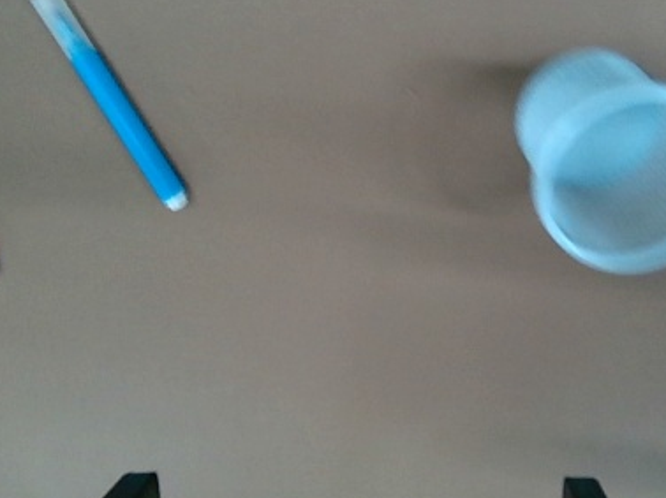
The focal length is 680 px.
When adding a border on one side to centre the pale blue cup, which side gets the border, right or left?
right
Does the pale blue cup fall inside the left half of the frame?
no
